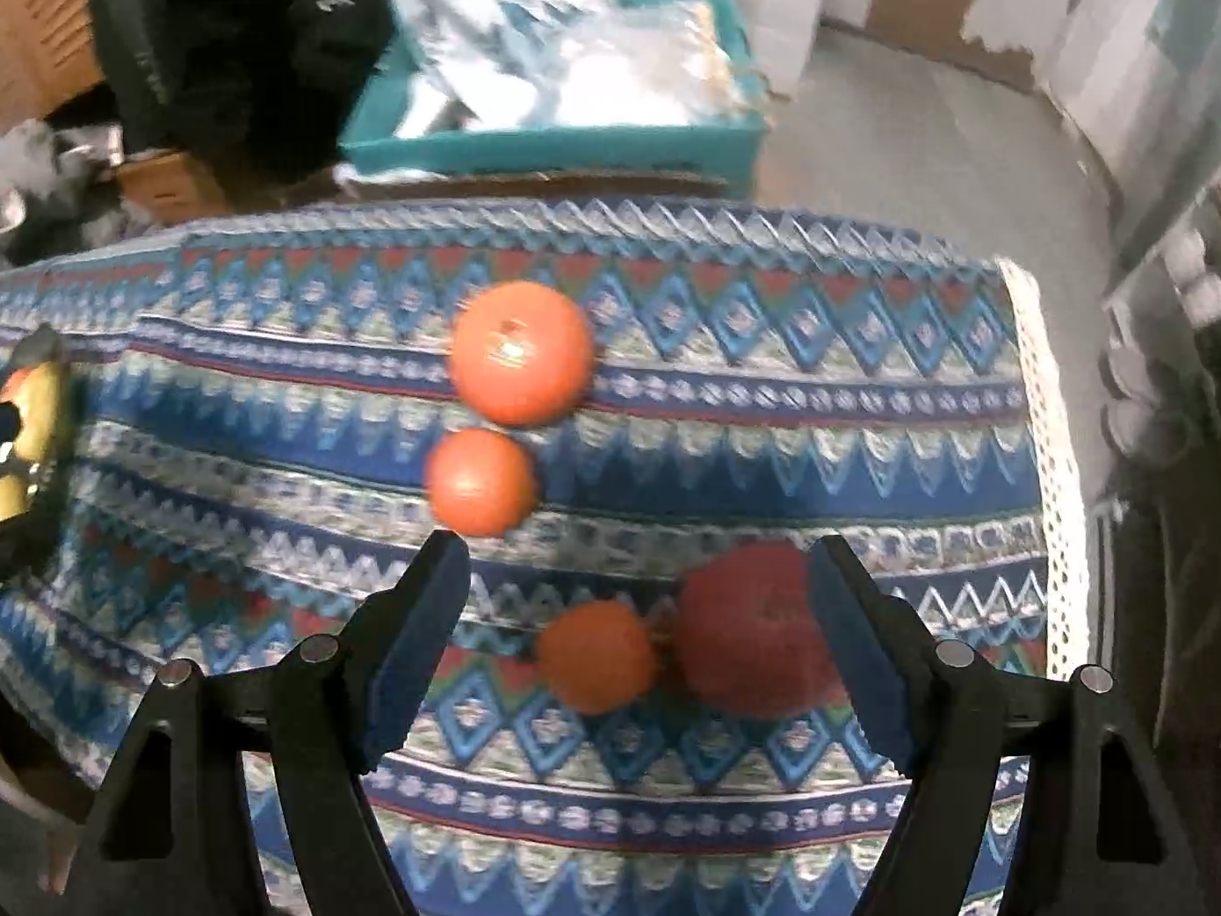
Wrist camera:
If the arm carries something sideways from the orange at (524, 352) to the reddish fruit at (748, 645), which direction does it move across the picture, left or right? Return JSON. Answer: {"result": "right"}
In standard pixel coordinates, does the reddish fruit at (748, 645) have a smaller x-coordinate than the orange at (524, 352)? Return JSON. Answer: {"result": "no"}
